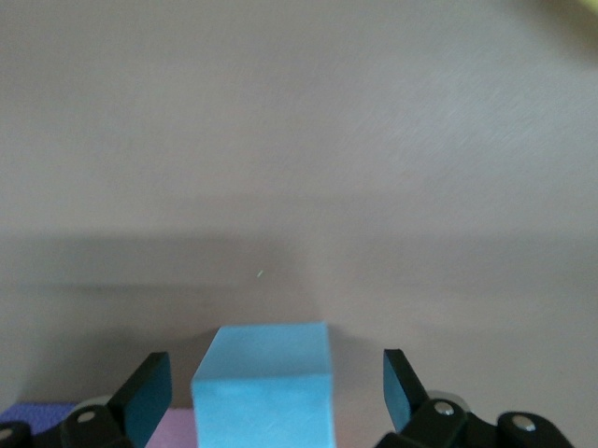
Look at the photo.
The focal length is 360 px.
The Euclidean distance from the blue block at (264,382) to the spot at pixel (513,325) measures 5.9 inches.
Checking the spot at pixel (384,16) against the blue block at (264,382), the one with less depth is the blue block at (264,382).
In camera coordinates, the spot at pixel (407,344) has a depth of 8.1 inches.
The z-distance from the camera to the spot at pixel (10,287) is 8.0 inches.
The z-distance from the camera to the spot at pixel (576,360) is 8.1 inches.
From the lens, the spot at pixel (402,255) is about 7.9 inches away.
